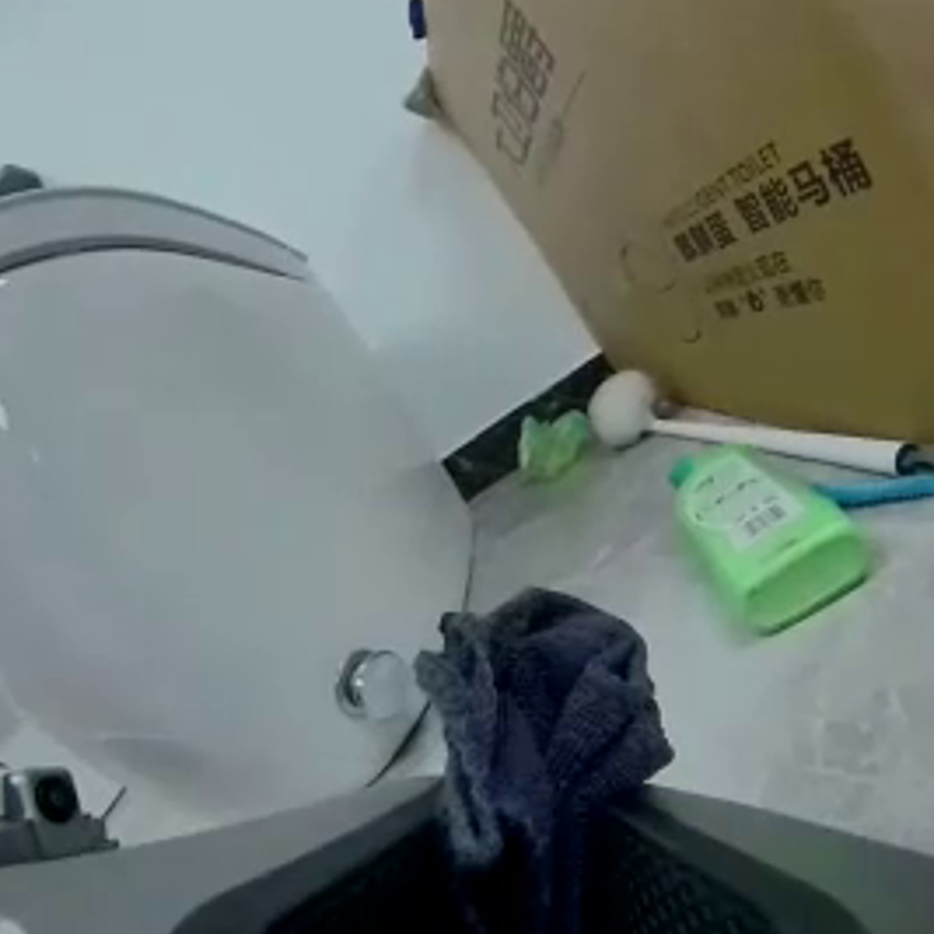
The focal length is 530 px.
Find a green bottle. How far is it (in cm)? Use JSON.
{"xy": [778, 547], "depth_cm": 26.3}
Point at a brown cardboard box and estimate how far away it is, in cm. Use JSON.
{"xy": [792, 204], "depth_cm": 27.2}
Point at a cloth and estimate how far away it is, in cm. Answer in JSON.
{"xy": [543, 697], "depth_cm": 10.0}
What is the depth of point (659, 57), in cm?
27.1
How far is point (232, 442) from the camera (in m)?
0.365
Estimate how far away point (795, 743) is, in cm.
20.8
